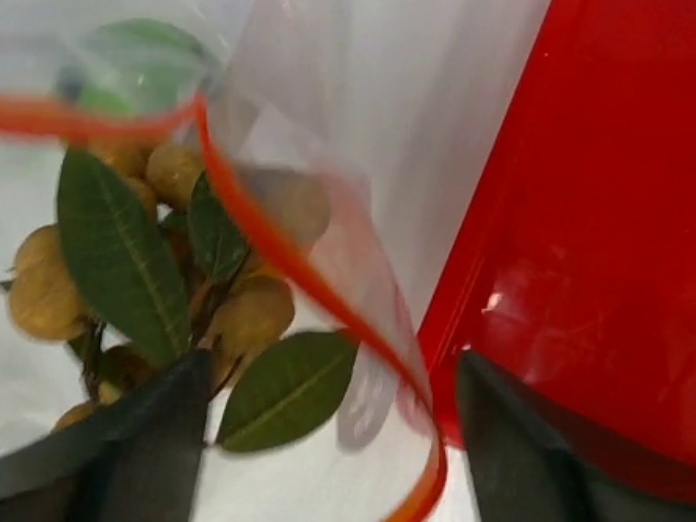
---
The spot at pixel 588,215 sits 35.1 cm from the camera.
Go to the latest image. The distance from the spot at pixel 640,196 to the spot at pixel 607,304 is 6.3 cm.
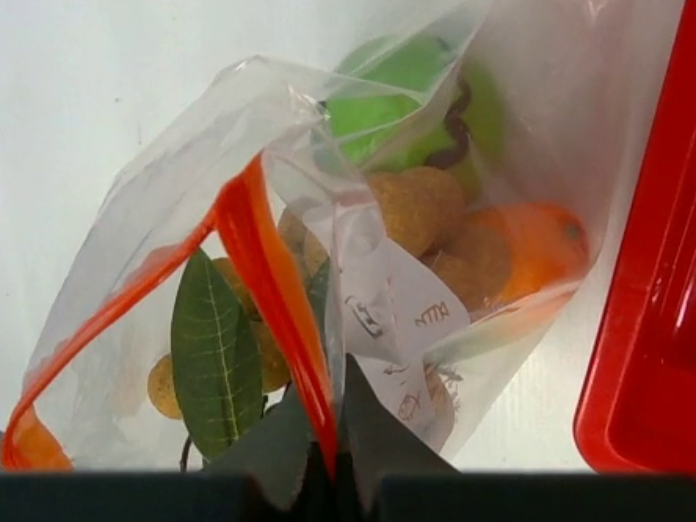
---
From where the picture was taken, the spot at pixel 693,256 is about 25.9 cm away.
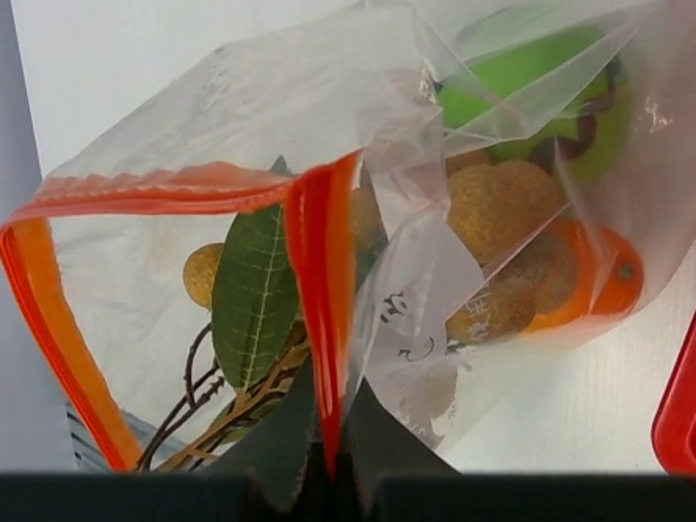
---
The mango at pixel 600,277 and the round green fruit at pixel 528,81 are 9.1 cm apart.
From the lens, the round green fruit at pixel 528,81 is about 27.4 cm away.
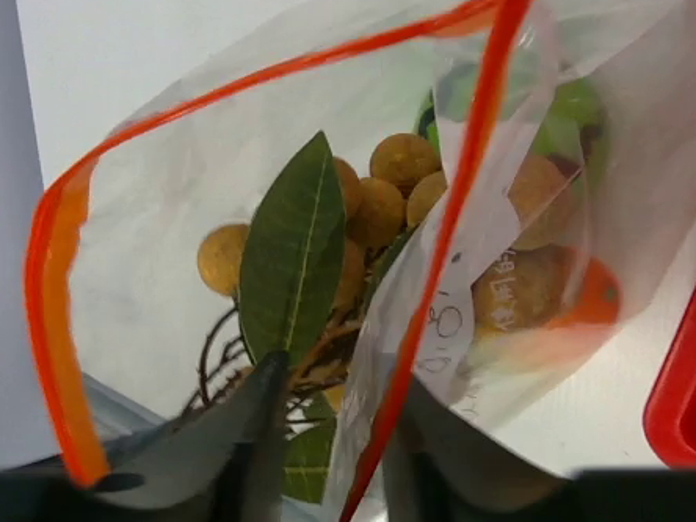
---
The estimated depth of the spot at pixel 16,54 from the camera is 68.1 cm.
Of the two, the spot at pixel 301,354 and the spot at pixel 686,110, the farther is the spot at pixel 686,110.
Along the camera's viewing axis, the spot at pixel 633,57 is 26.5 cm out.
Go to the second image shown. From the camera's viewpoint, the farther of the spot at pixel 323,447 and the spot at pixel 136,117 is the spot at pixel 136,117.
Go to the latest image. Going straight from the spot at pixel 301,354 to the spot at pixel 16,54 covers 68.4 cm.
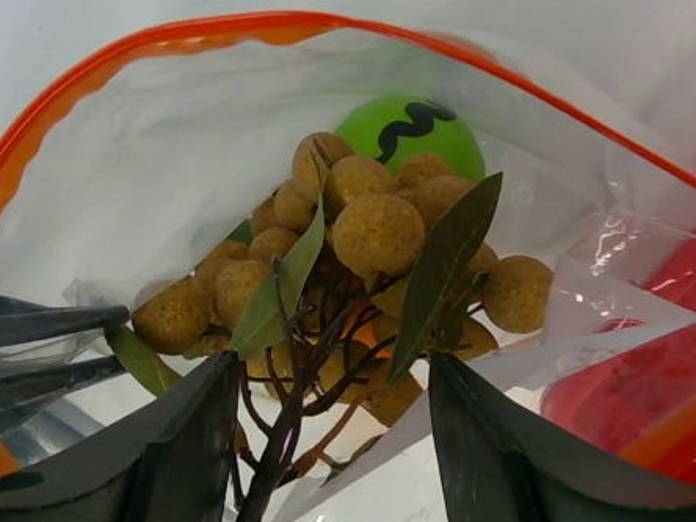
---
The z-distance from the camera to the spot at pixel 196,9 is 37.8 cm.
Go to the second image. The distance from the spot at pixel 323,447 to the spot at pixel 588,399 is 16.4 cm.
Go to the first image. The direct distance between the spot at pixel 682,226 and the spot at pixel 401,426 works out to 19.6 cm.
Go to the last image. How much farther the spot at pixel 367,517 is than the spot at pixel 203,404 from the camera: 27.5 cm.
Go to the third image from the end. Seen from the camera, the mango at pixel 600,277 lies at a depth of 26.1 cm.
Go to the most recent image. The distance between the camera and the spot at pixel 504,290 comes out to 17.0 cm.
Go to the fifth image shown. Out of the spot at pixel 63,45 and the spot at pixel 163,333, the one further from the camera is the spot at pixel 63,45.
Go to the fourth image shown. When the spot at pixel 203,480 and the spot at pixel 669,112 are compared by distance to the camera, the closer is the spot at pixel 203,480.
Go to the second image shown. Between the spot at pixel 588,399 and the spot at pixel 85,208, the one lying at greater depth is the spot at pixel 85,208.
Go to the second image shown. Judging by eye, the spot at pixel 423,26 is 30.3 cm from the camera.
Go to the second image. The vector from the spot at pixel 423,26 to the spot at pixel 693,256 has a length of 16.2 cm.
